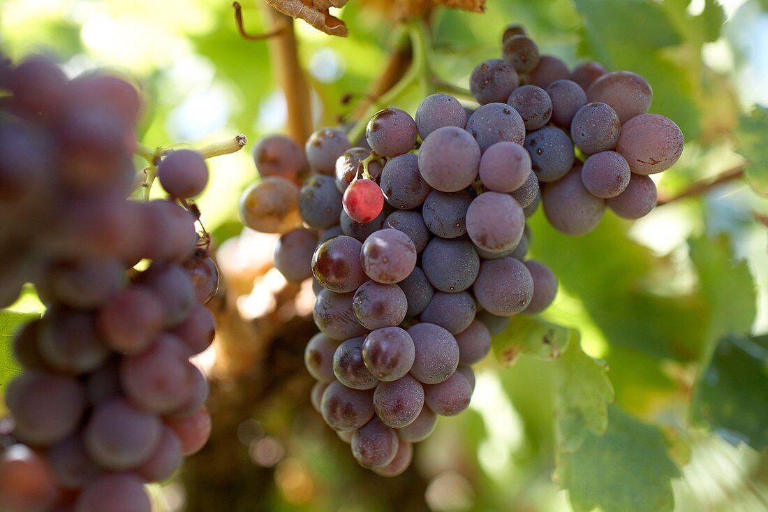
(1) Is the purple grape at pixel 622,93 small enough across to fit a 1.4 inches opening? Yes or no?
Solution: Yes.
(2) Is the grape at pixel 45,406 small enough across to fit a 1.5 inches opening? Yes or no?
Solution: Yes.
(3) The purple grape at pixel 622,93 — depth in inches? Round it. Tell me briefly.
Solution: Roughly 8 inches.
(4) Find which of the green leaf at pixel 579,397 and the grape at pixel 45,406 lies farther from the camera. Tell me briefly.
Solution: That's the green leaf.
